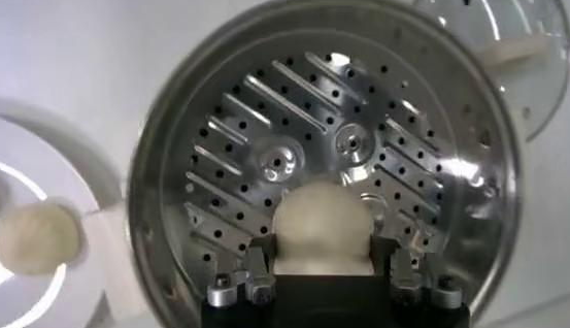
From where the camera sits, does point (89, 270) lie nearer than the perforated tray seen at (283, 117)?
no

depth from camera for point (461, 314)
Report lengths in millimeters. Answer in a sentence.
From the lens, point (461, 314) is about 135 mm away.

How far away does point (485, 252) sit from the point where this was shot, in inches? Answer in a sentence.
Point (485, 252) appears at a camera distance of 10.8 in.

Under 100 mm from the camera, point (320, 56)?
no

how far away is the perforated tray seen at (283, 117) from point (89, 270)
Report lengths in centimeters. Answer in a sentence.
Measured point to point, point (89, 270) and the perforated tray seen at (283, 117) are 30.3 cm apart.

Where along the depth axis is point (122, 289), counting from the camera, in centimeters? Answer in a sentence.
Point (122, 289) sits 25.0 cm from the camera.

